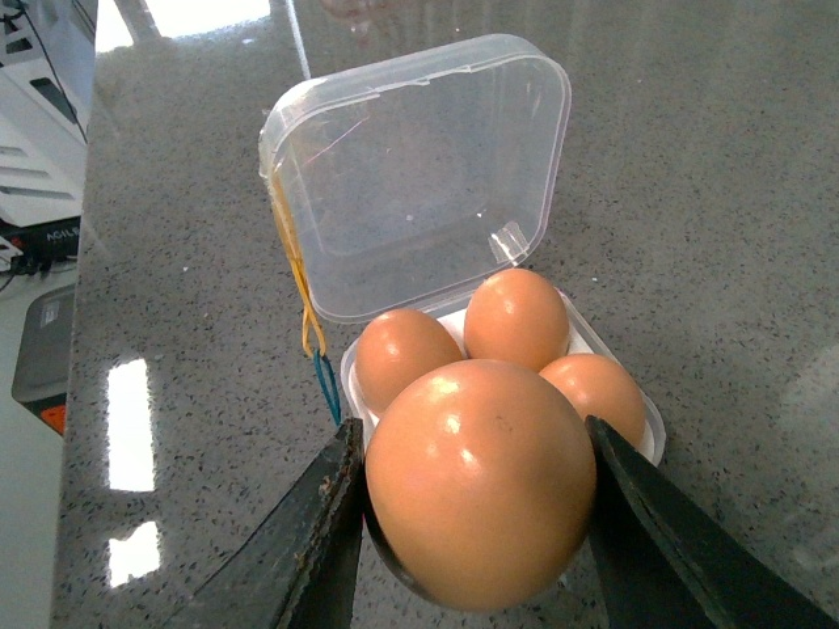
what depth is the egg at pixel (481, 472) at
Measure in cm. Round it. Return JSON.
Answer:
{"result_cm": 8}
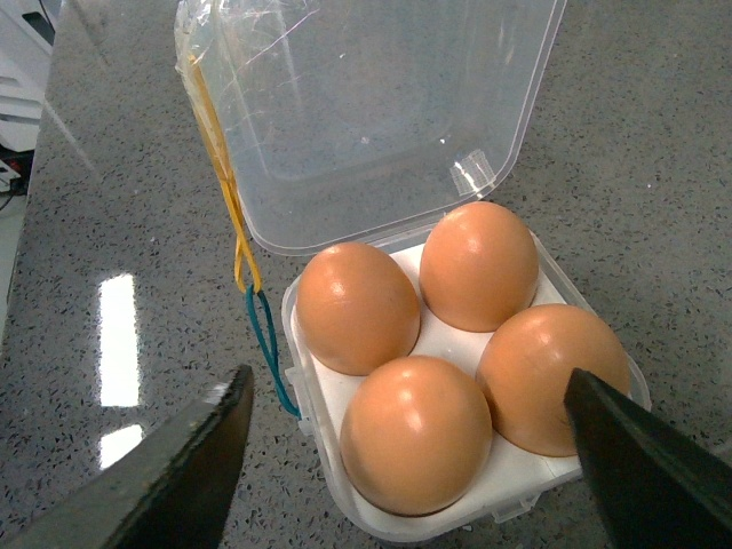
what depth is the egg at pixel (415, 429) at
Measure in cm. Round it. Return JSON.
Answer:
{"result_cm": 11}
